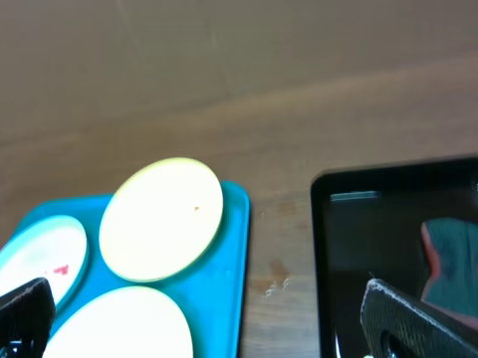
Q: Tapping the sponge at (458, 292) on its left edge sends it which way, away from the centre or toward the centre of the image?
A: away from the centre
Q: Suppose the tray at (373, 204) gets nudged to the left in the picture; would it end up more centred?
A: yes
